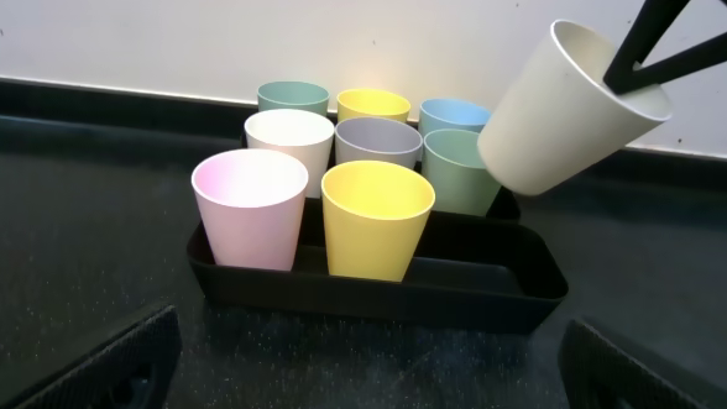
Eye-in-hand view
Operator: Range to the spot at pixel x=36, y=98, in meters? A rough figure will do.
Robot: About 0.46 m.
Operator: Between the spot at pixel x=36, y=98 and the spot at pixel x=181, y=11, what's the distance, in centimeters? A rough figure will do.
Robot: About 21 cm.
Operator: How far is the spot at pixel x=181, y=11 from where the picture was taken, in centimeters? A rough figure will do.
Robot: About 43 cm.
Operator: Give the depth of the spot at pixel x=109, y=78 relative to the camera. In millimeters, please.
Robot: About 461 mm.
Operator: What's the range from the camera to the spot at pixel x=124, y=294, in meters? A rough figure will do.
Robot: About 0.28 m.
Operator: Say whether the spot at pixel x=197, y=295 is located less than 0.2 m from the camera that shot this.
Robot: No.
